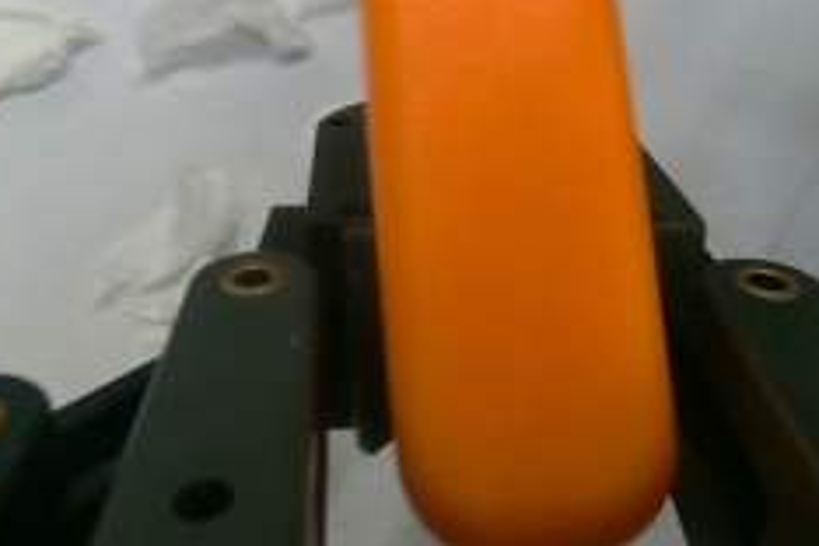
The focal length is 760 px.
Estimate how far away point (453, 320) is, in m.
0.074
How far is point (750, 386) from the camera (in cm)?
6.8
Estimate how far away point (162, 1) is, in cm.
21.7
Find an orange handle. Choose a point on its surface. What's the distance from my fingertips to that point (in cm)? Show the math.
Where the fingertips would meet: pixel (450, 208), depth ≈ 10.8 cm
Orange handle: pixel (533, 407), depth ≈ 7.2 cm
Forward = object depth - fingertip depth = 7.2 - 10.8 = -3.6 cm
Right of the fingertips ≈ 0.6 cm
Down from the fingertips ≈ 2.0 cm
Total distance = √(forward² + right² + down²) = √((-3.6)² + 0.6² + 2.0²) = 4.2 cm
